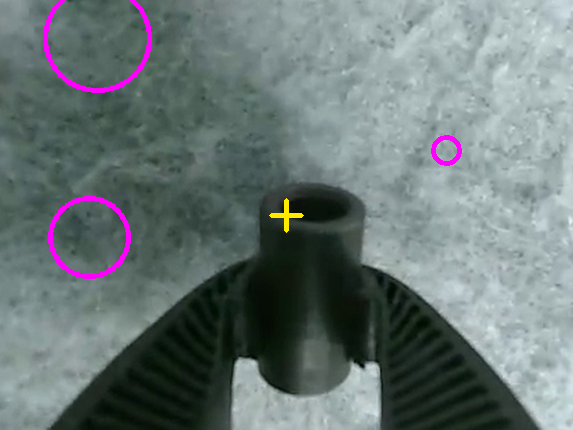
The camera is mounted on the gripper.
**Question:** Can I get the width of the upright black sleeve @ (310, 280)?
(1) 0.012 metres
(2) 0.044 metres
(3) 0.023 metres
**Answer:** (3) 0.023 metres

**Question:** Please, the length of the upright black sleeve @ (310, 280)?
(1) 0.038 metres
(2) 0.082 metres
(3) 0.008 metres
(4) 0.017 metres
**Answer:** (1) 0.038 metres

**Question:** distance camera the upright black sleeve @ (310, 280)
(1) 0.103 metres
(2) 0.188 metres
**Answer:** (1) 0.103 metres

